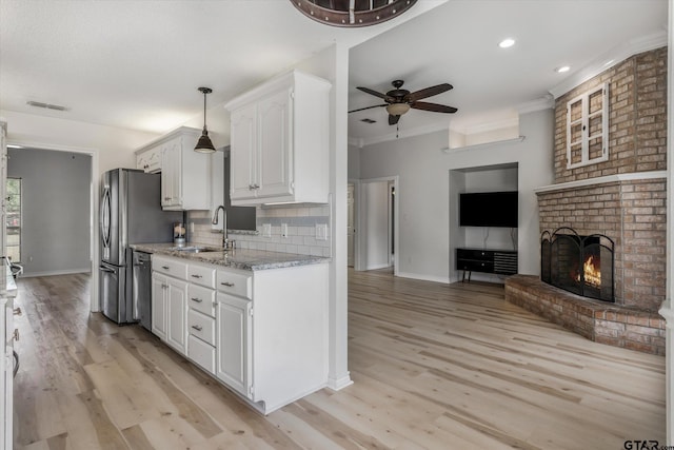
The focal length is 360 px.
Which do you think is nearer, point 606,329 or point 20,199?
point 606,329

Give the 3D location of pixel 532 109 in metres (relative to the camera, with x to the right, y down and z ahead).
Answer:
(2.89, -1.72, 5.28)

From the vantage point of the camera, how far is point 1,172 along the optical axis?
3.33 meters

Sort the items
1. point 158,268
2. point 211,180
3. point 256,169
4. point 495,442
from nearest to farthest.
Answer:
point 495,442
point 256,169
point 158,268
point 211,180

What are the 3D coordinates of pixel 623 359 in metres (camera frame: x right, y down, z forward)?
(2.38, 1.12, 2.96)

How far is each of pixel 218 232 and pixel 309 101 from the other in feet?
7.02

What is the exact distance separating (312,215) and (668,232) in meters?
2.04

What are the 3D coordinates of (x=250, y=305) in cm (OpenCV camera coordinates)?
(-52, 48, 215)

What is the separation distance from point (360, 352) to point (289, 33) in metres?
2.63

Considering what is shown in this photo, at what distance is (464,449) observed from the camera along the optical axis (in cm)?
183

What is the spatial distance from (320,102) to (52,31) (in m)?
1.95

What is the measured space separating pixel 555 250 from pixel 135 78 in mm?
5147

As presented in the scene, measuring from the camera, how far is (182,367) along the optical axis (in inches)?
113

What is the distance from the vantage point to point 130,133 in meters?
5.11

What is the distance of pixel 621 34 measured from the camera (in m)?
3.35

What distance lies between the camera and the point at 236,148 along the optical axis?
9.77ft

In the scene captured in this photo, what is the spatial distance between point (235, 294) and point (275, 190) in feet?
2.56

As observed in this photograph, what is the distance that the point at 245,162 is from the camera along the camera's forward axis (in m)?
2.87

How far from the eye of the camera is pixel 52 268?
765 centimetres

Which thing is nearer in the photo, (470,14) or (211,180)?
(470,14)

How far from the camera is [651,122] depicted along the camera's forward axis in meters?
3.46

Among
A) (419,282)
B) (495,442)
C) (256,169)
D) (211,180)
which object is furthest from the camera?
(419,282)

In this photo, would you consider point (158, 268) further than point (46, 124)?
No
